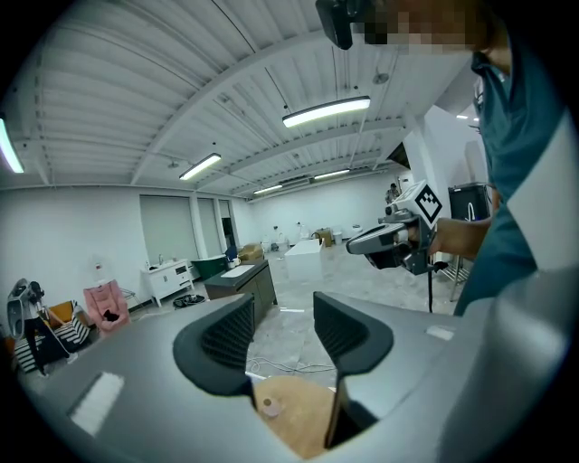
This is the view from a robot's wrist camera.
(1) What's the camera's distance to the spot at pixel (292,347)?
Solution: ~1.11 m
(2) Which one is farther, camera-wise: the spot at pixel (255,108) or the spot at pixel (382,278)?
Solution: the spot at pixel (382,278)
(3) Based on this photo, what's the distance between the spot at pixel (212,149) and the spot at pixel (368,274)?
Solution: ~3.85 m
(4) how far away is the spot at pixel (368,274) from the camera in this shot
Solution: ~2.28 m
(5) If you measured straight from the spot at pixel (300,131) to the spot at pixel (382,278) with a ruler, what would you get?
Solution: ~3.10 m
(6) Tell me the distance from the viewpoint to the spot at pixel (212,149).
Solution: ~2.24 m
(7) Has the spot at pixel (300,131) got more than 1.6 m of space between it and the camera? (yes/no)
Solution: yes
